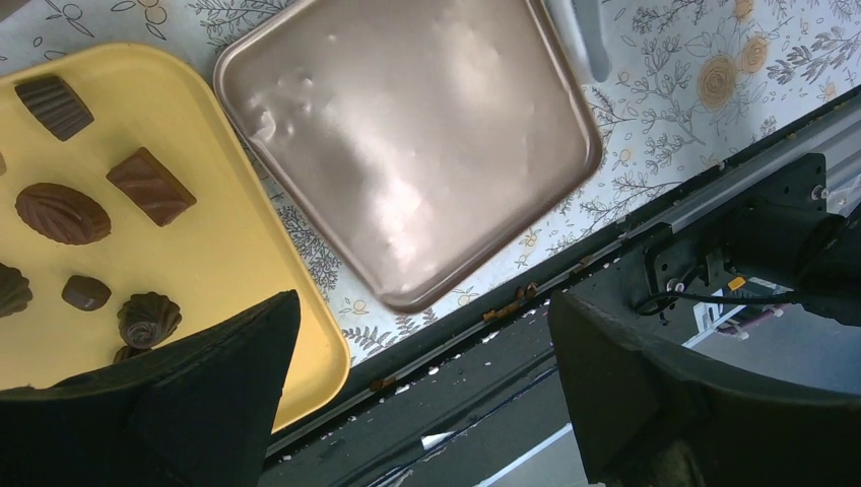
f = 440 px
Q1. What gripper opening do I need for the chocolate at (62,213)?
A1. 2.5 centimetres

Q2. how far away is the yellow tray at (234,264) from the camera in this shot
A2. 24.6 centimetres

Q3. Would you say the bronze lid at (406,152) or the chocolate at (62,213) is farther from the camera?
A3. the bronze lid

